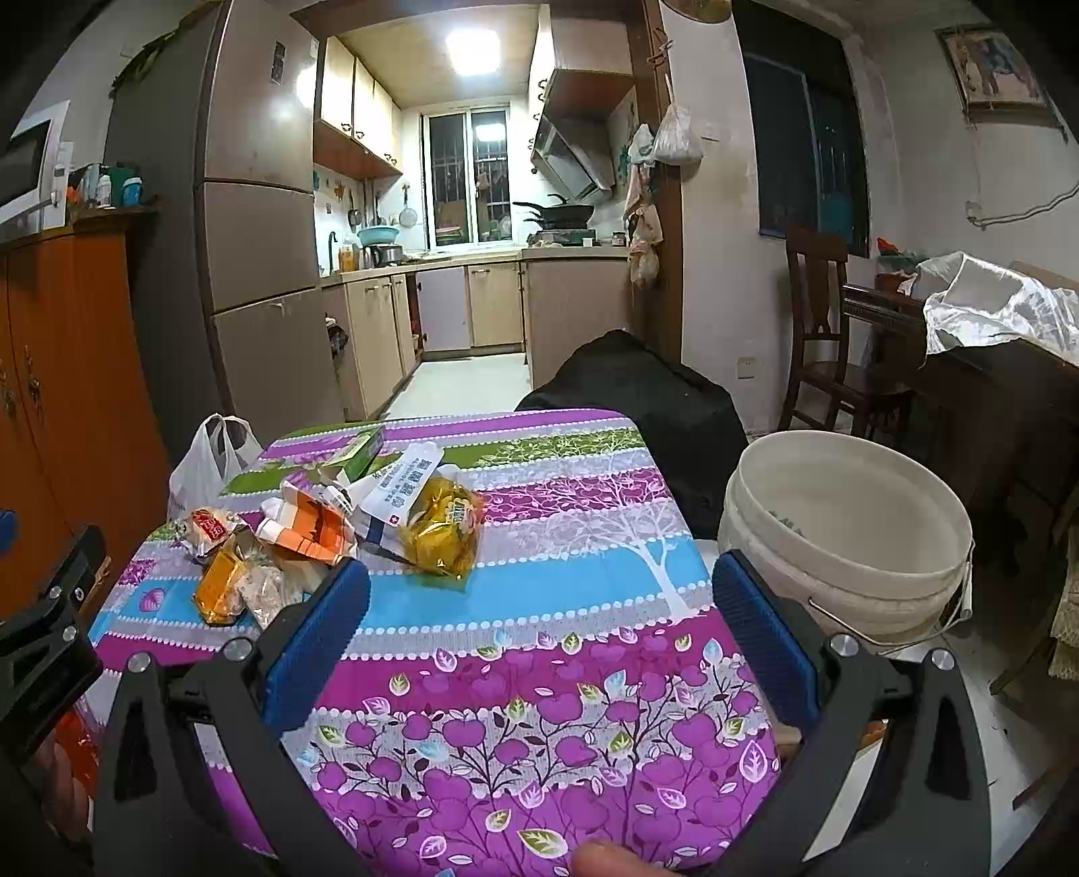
Question: Depth-wise, the yellow wrapper @ (440, 537) or the black bag: which comes first? Use a full sentence.
Answer: Between the black bag and the yellow wrapper @ (440, 537), the nearer to the camera turns out to be the yellow wrapper.

Question: How wide does the hand have to open to take the yellow wrapper @ (440, 537), in centimetres? Use a full sentence.
Answer: To fit around the yellow wrapper @ (440, 537), the fingers should spread 6.5cm.

Question: What's the z-distance of the white bucket from the camera, in centimetres? Use a full sentence.
Answer: The distance from the camera to the white bucket is 39.6cm.

